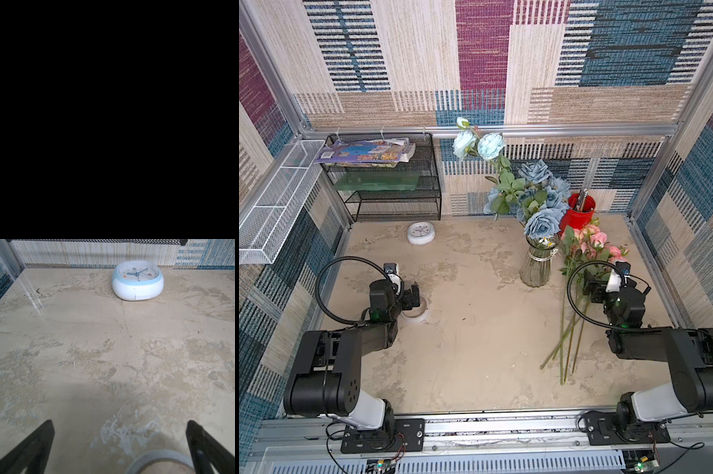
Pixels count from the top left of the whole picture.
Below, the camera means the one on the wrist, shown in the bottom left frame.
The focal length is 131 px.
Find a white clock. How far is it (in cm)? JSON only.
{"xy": [137, 282], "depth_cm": 24.6}
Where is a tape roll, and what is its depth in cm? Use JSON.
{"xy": [158, 458], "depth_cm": 12.0}
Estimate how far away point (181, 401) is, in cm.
16.4
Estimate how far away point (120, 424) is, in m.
0.151
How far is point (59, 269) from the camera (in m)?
0.334
